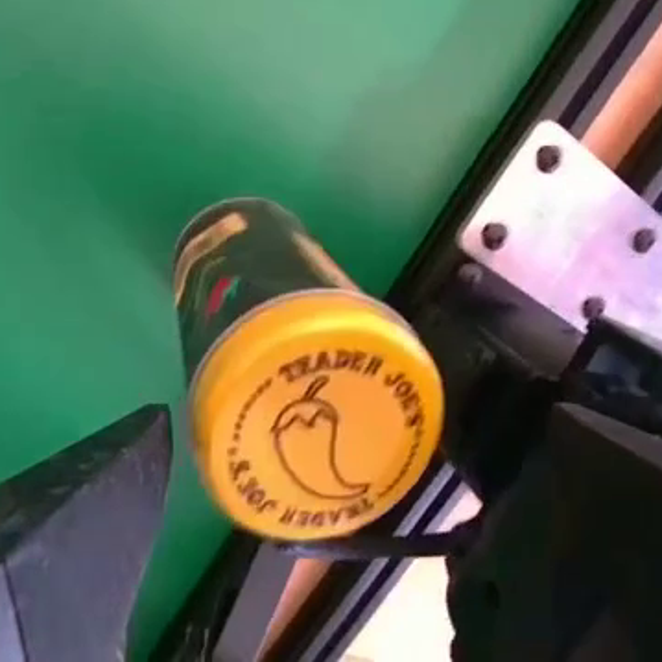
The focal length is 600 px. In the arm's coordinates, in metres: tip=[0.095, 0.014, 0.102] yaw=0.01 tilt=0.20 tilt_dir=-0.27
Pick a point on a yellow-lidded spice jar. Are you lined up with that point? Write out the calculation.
Yellow-lidded spice jar: pixel (299, 423)
Spot straight below the gripper: (355, 391)
Offset right in the image ≈ -0.011 m
Offset up in the image ≈ -0.006 m
Image right, in the arm's axes = (cos(yaw), sin(yaw)) = (cos(0.01), sin(0.01)) = (1.000, 0.010)
Image up, in the arm's axes = (-sin(yaw), cos(yaw)) = (-0.010, 1.000)
Move = offset right × image right + offset up × image up = -0.011 × (1.000, 0.010) + (-0.006) × (-0.010, 1.000) = (-0.011, -0.006) m
Goal = tip + move = (0.095, 0.014) + (-0.011, -0.006) = (0.084, 0.008) m
Distance to move = √((-0.011)² + (-0.006)²) = 0.013 m
Lined up (within 0.02 m)? 0.013 < 0.02, so yes
